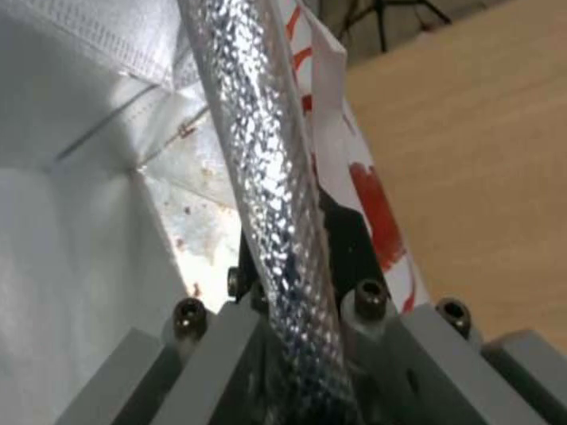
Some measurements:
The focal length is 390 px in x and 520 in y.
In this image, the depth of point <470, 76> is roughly 0.538 meters.
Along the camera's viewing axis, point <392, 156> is 0.541 meters out.
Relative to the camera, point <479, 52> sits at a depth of 0.548 meters.
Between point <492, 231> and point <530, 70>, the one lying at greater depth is point <530, 70>.
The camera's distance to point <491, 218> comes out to 0.439 meters.
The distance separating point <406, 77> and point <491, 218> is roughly 0.228 meters.
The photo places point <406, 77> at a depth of 0.595 meters.
